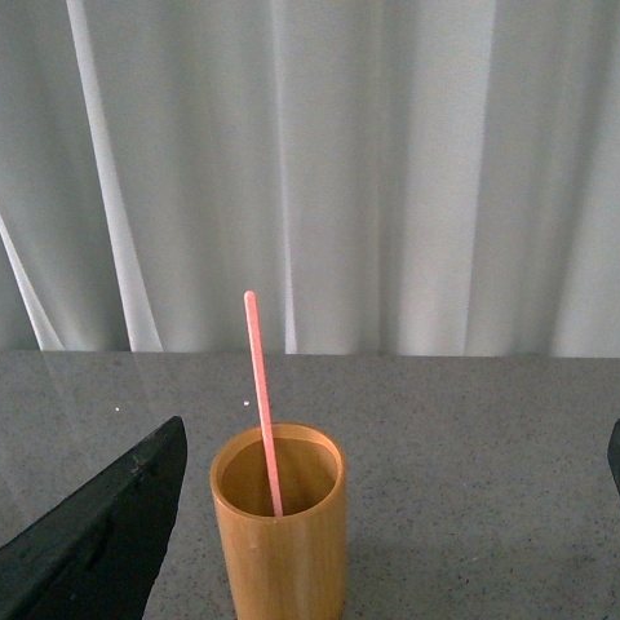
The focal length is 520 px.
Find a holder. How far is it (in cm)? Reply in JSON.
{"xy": [282, 526], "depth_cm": 27.8}
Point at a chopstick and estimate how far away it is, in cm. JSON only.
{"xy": [262, 393], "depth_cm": 32.8}
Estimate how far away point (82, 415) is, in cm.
55.5
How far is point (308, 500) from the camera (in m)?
0.365
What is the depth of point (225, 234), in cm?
60.3
